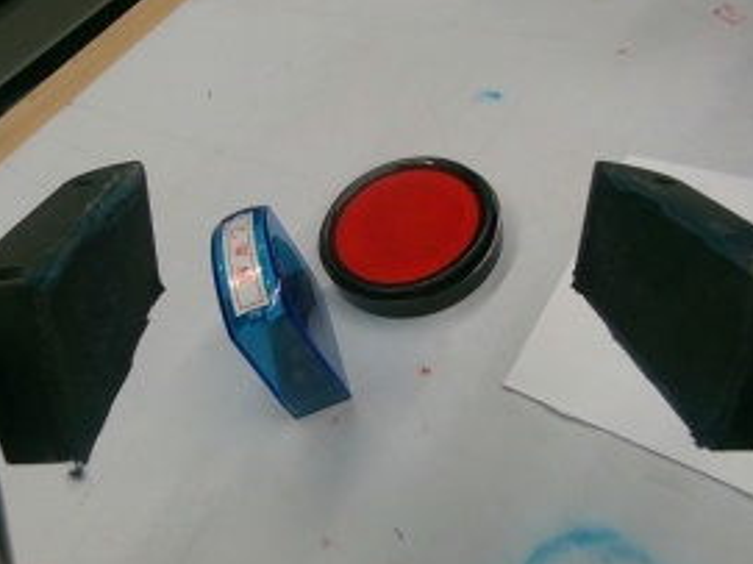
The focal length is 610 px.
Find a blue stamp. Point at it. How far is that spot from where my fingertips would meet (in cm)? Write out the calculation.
Where the fingertips would meet: at (363, 213), depth ≈ 10.8 cm
Blue stamp: at (279, 309), depth ≈ 16.7 cm
Ahead = object depth − fingertip depth = 16.7 − 10.8 = 5.9 cm
Right of the fingertips ≈ -2.1 cm
Down from the fingertips ≈ 2.4 cm
Distance = √(ahead² + right² + down²) = √(5.9² + (-2.1)² + 2.4²) = 6.7 cm
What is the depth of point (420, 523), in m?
0.17
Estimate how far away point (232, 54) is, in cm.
37.2
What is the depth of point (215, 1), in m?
0.43
